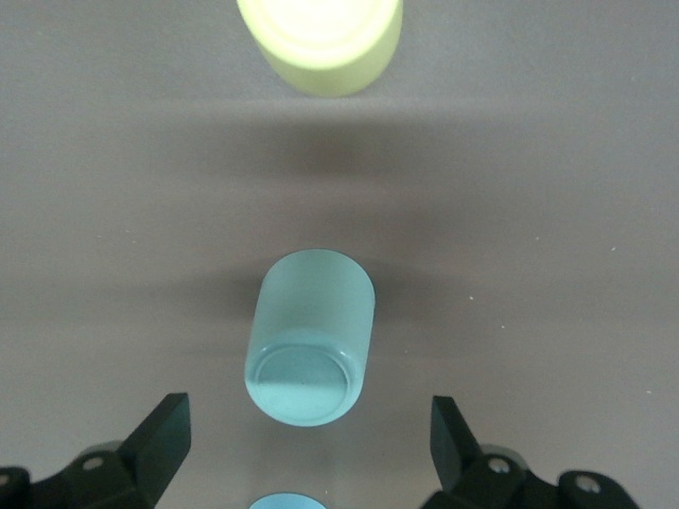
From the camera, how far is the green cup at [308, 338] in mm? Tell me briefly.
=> Close to 183 millimetres.
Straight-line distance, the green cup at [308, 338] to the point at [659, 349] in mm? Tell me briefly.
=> Looks like 253 millimetres.
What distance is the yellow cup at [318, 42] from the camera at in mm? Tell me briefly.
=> The depth is 139 millimetres.
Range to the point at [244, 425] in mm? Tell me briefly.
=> About 309 millimetres from the camera.
